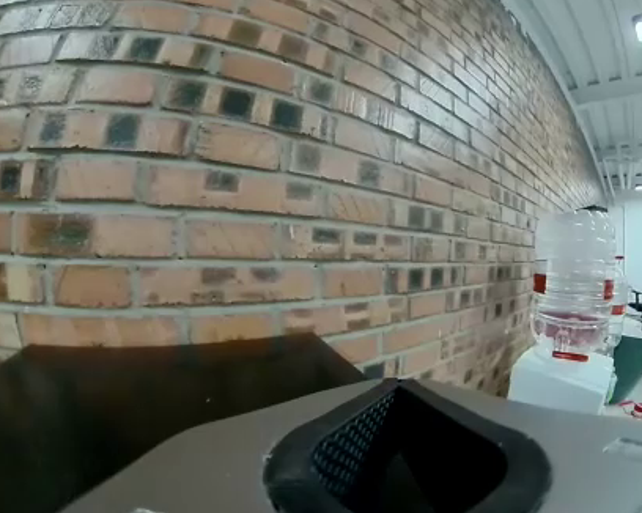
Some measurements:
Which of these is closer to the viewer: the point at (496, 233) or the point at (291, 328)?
Comparing how far the point at (496, 233) and the point at (291, 328) are from the camera, the nearer is the point at (291, 328).
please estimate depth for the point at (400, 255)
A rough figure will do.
Measured from the camera, the point at (400, 255) is 42 cm away.
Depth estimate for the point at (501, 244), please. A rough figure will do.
The estimated depth of the point at (501, 244) from the camera is 57 cm.
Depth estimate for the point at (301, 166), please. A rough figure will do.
Measured from the camera, the point at (301, 166) is 34 cm away.
